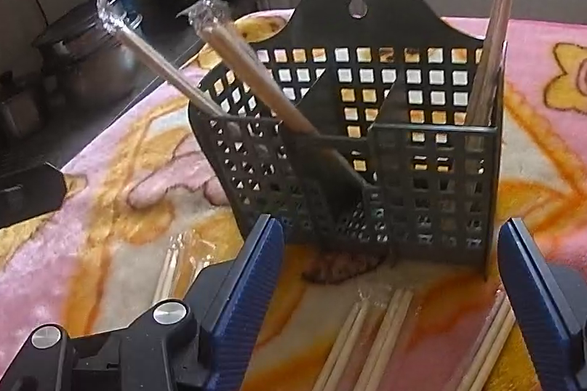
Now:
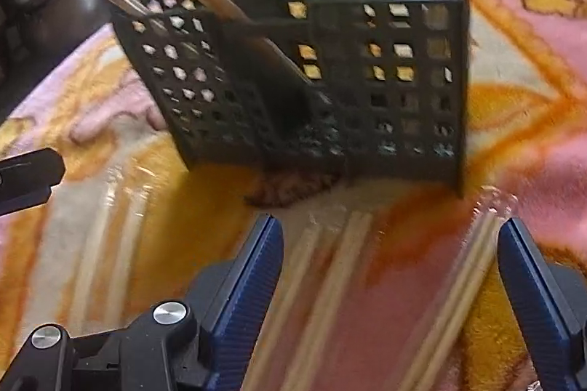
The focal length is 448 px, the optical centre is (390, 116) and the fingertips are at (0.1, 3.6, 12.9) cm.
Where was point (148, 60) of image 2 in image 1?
[220, 153]
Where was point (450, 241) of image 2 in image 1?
[476, 316]
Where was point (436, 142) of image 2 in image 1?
[468, 236]
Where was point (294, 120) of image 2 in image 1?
[346, 207]
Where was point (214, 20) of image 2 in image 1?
[288, 131]
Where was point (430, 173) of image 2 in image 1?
[461, 259]
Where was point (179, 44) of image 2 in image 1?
[252, 145]
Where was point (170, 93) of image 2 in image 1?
[237, 181]
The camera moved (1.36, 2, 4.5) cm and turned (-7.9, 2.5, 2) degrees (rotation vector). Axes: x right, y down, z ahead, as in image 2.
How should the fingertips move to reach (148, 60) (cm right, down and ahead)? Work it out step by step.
Same point in image 1: (220, 153)
Lens distortion: too large to triangulate
Depth by eye ~ 20.7 cm
Right of the camera ~ -12.5 cm
Down from the camera ~ -2.9 cm
From the fingertips = (right, down, depth) - fingertips = (-12.5, -2.9, 20.7) - (0.1, 3.6, 12.9) = (-12.6, -6.5, 7.8) cm
Between the fingers? no
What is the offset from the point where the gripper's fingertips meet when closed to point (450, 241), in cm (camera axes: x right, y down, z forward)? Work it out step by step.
Same point in image 1: (476, 316)
Lens distortion: too large to triangulate
Depth by eye ~ 20.0 cm
Right of the camera ~ 2.8 cm
Down from the camera ~ 5.8 cm
From the fingertips = (right, down, depth) - fingertips = (2.8, 5.8, 20.0) - (0.1, 3.6, 12.9) = (2.7, 2.2, 7.1) cm
Between the fingers? no
